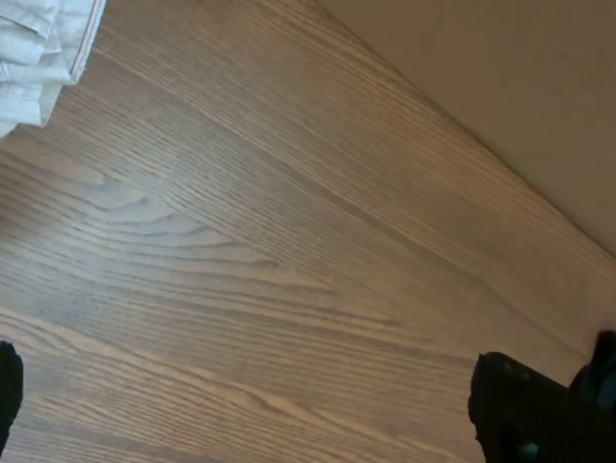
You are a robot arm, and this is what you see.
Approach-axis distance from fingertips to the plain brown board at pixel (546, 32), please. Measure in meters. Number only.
0.339

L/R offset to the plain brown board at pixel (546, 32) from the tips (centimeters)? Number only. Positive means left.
-24.6

